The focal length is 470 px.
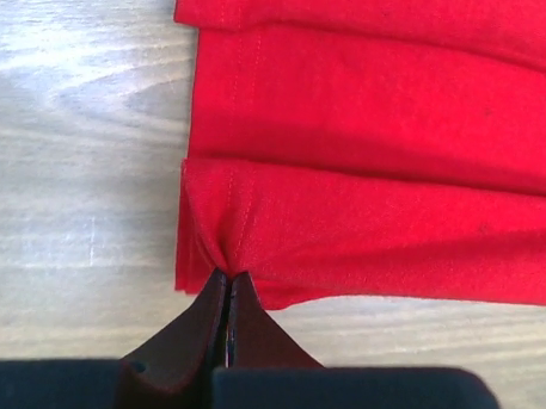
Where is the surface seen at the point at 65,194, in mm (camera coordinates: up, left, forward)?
(4, 78, 172)

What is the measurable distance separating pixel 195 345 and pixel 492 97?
15.8 centimetres

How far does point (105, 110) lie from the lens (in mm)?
167

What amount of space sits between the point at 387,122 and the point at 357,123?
1.2 cm

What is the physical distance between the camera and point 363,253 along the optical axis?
186 mm

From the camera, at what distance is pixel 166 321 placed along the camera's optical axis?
19.5 cm

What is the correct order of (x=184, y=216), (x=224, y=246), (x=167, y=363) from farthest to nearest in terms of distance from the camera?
(x=184, y=216) → (x=224, y=246) → (x=167, y=363)

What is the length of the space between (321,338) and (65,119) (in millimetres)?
141

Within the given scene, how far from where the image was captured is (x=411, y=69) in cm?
17.9

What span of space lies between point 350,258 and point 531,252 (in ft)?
0.262

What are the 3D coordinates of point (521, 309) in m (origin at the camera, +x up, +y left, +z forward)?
(-0.051, -0.120, 0.228)

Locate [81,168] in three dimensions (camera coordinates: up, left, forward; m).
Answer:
(0.013, 0.071, 0.171)

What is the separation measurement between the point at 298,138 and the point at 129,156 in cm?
6.3

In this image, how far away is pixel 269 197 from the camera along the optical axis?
0.553 ft

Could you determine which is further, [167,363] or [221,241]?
[221,241]

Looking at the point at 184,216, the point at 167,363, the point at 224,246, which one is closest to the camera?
the point at 167,363

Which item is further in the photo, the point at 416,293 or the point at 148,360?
the point at 416,293

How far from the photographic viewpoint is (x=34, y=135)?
164mm

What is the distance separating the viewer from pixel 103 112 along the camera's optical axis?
6.57 inches

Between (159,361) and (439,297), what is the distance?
0.507ft

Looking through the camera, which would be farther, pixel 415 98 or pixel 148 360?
pixel 415 98

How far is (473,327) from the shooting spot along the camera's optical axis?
0.226 meters

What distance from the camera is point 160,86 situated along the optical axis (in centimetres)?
16.8
